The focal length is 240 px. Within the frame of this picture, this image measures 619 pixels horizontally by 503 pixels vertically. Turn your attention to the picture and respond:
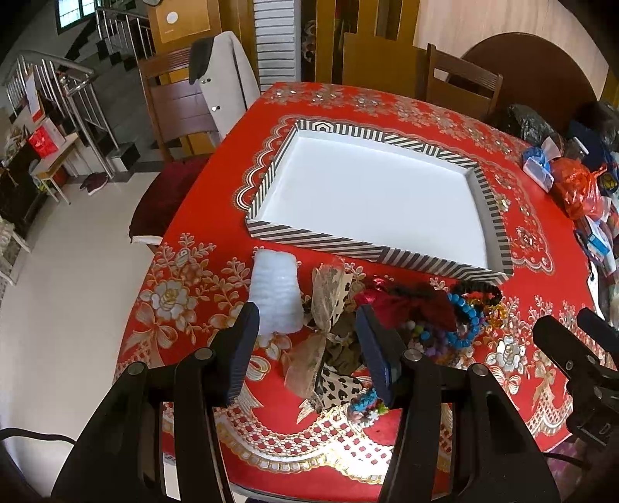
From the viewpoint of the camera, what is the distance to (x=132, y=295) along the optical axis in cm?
100.7

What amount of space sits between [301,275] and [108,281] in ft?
4.62

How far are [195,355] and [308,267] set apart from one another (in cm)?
19.0

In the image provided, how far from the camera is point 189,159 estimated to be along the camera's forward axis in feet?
2.85

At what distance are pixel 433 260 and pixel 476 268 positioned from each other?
0.183 ft

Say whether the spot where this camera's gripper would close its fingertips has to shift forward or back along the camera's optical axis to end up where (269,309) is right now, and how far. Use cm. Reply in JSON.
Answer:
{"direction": "forward", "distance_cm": 6.1}

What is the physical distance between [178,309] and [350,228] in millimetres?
219

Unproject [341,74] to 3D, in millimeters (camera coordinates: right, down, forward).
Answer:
(164, -835, 876)

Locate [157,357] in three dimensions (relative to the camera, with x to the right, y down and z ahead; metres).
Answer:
(-0.158, 0.110, 0.199)

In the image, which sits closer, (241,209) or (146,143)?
(241,209)

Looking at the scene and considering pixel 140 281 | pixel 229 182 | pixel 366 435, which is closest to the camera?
pixel 366 435

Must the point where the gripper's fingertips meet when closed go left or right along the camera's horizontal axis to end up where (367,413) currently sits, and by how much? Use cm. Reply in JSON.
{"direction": "right", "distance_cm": 5.6}

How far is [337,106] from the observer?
0.46m

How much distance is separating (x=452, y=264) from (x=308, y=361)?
17.6 centimetres

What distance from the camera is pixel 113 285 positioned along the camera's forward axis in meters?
1.02

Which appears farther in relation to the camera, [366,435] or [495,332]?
[495,332]

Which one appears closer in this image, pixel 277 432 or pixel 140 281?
pixel 277 432

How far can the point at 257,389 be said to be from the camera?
0.19 m

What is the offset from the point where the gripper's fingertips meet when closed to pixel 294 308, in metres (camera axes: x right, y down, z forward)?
(-0.010, 0.012, 0.069)

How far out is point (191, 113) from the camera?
2.436 feet

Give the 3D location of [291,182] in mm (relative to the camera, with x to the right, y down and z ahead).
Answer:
(-21, -98, 321)

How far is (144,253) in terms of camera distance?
1.14 meters

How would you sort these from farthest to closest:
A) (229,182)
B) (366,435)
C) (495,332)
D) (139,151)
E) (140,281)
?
1. (139,151)
2. (140,281)
3. (229,182)
4. (495,332)
5. (366,435)

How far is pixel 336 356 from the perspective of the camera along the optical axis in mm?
183

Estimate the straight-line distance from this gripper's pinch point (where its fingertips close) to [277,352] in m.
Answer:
0.10

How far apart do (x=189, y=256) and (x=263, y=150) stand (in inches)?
8.41

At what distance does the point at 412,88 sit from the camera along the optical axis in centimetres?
78.4
